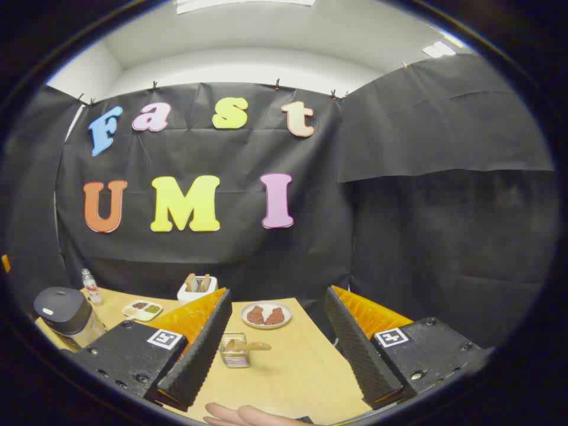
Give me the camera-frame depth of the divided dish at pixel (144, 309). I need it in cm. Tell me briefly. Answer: 53.8 centimeters, roughly.
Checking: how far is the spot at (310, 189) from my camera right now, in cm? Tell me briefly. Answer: The depth is 103.4 centimeters.
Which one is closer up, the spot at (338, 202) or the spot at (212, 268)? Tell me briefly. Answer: The spot at (212, 268) is nearer.
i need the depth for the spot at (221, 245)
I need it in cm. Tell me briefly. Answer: Somewhere near 89.0 centimeters.
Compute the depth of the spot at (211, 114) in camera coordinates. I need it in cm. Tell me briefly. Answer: Approximately 88.3 centimeters.
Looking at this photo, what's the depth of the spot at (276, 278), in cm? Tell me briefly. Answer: Its depth is about 97.7 centimeters.
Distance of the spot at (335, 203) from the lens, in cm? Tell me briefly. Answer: It's about 104.0 centimeters away.
